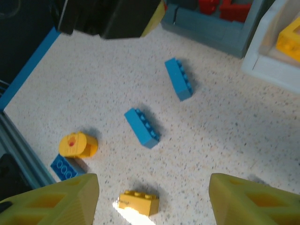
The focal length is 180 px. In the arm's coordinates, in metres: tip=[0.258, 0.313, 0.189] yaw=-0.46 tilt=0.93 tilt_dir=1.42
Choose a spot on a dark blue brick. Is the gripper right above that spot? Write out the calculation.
Dark blue brick: at (64, 167)
Where the gripper would land: (203, 188)
Gap right in the image ≈ -0.231 m
Gap up in the image ≈ 0.036 m
Image right, in the arm's axes = (cos(yaw), sin(yaw)) = (cos(-0.46), sin(-0.46)) = (0.896, -0.444)
Image up, in the arm's axes = (-sin(yaw), cos(yaw)) = (0.444, 0.896)
Move = gap right × image right + gap up × image up = -0.231 × (0.896, -0.444) + 0.036 × (0.444, 0.896) = (-0.191, 0.135) m
Goal = tip + move = (0.258, 0.313) + (-0.191, 0.135) = (0.067, 0.448) m
Distance to move = √((-0.191)² + 0.135²) = 0.234 m
Lined up (within 0.02 m)? 0.234 ≥ 0.02, so no
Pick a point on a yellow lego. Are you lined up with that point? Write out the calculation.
Yellow lego: at (138, 203)
Where the gripper would land: (203, 188)
Gap right in the image ≈ -0.080 m
Gap up in the image ≈ -0.017 m
Image right, in the arm's axes = (cos(yaw), sin(yaw)) = (cos(-0.46), sin(-0.46)) = (0.896, -0.444)
Image up, in the arm's axes = (-sin(yaw), cos(yaw)) = (0.444, 0.896)
Move = gap right × image right + gap up × image up = -0.080 × (0.896, -0.444) + (-0.017) × (0.444, 0.896) = (-0.079, 0.020) m
Goal = tip + move = (0.258, 0.313) + (-0.079, 0.020) = (0.179, 0.333) m
Distance to move = √((-0.079)² + 0.020²) = 0.081 m
Lined up (within 0.02 m)? 0.081 ≥ 0.02, so no
